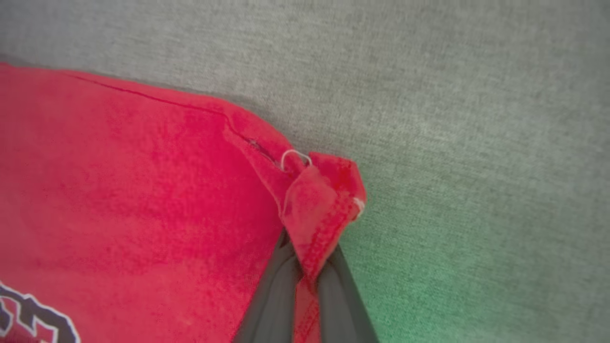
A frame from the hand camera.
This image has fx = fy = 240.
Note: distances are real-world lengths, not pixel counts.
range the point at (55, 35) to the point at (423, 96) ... 8.2 inches
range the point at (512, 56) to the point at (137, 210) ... 7.1 inches
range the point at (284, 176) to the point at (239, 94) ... 1.8 inches
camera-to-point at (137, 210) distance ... 4.5 inches
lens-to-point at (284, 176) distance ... 3.7 inches
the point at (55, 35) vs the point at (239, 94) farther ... The point at (55, 35)
